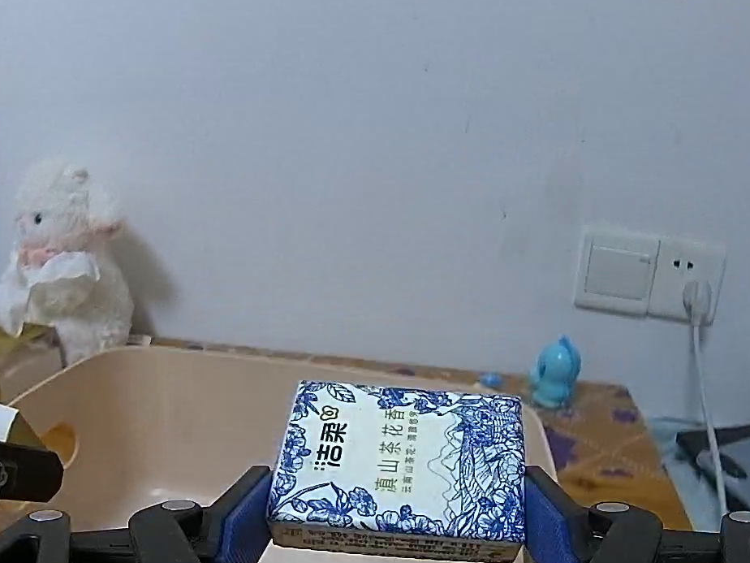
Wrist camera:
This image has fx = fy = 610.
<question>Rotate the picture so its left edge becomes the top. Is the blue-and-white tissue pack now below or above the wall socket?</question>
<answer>Above.</answer>
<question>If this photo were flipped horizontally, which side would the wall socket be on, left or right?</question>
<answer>Left.</answer>
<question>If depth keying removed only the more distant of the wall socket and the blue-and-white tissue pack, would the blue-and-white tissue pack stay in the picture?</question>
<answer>Yes.</answer>
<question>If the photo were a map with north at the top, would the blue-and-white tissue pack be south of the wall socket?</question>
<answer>Yes.</answer>
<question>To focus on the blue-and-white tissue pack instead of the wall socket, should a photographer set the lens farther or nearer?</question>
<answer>Nearer.</answer>
